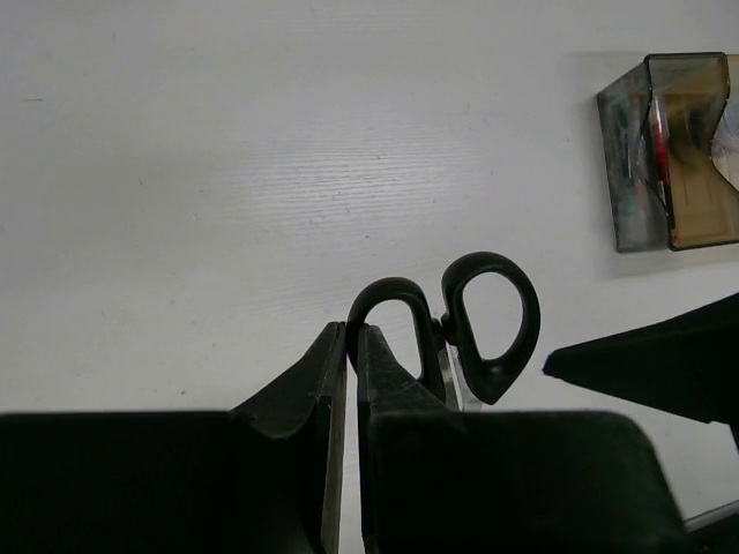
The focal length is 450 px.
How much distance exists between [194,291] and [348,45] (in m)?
0.220

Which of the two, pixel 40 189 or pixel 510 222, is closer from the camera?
pixel 40 189

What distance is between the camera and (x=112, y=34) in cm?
30.3

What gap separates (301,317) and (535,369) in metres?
0.205

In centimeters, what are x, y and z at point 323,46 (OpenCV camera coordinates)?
(-3.7, -18.1, 34.3)

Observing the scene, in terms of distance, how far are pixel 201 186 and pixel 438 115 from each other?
194 millimetres

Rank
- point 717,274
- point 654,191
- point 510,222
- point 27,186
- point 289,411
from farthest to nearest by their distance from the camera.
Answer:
1. point 717,274
2. point 654,191
3. point 510,222
4. point 27,186
5. point 289,411

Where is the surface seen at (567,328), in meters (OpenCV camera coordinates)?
(0.172, 0.040, 0.398)

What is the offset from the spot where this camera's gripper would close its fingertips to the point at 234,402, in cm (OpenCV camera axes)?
(-9.1, 6.8, 16.8)

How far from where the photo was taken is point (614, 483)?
1.21 inches

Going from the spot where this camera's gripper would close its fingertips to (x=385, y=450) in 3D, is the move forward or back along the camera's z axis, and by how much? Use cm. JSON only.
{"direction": "back", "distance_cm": 11.4}

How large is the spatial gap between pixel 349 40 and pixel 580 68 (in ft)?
0.712

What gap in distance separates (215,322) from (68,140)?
15.2 centimetres

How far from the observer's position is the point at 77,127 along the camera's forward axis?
295 mm

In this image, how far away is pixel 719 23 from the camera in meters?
0.459

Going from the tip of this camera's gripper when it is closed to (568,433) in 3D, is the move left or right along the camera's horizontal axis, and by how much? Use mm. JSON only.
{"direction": "right", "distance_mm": 20}

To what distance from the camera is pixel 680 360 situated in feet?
0.546

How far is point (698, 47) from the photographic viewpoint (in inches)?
17.72

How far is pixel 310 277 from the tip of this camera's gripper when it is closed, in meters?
0.191

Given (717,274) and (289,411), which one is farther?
(717,274)

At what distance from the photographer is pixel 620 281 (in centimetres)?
41.5

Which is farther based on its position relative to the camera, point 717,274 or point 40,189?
point 717,274

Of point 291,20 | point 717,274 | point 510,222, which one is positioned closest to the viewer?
point 291,20

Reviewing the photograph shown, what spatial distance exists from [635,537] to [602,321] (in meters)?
0.426

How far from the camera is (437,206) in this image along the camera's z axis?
366mm

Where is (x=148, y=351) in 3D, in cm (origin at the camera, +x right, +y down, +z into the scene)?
(-15.1, 4.6, 30.3)

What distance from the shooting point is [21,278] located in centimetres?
28.3
